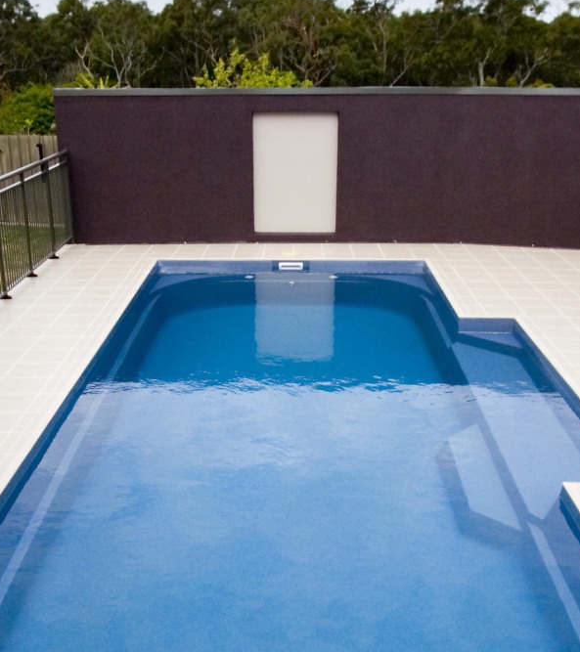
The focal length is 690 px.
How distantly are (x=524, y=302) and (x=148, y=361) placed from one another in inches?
135

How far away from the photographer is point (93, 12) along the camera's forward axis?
2681 cm

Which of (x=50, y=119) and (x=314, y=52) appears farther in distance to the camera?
(x=314, y=52)

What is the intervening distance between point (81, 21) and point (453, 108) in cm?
2442

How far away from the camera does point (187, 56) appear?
25.7 meters

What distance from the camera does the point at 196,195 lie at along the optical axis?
26.1ft

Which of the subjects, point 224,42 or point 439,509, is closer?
point 439,509

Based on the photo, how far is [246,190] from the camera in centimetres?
792

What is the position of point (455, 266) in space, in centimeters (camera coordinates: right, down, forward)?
(178, -67, 742)

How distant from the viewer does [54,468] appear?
442 cm

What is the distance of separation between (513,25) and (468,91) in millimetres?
18989

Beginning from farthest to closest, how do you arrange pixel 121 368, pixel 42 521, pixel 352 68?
pixel 352 68 → pixel 121 368 → pixel 42 521

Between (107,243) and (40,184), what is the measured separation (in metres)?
1.31

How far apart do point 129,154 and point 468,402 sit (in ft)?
15.4

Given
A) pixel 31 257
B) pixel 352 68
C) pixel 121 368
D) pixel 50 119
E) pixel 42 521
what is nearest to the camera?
pixel 42 521

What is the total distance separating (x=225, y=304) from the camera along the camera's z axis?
23.6 ft

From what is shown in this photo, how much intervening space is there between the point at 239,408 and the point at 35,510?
1.67 metres

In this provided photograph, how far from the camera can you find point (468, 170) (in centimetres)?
774

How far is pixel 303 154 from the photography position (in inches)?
305

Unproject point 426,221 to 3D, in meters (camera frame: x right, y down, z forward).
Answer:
(1.62, -1.27, 8.06)

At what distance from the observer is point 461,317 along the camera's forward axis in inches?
240

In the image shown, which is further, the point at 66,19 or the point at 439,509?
the point at 66,19

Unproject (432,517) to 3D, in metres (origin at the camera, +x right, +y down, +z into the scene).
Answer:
(0.79, 1.02, 4.12)
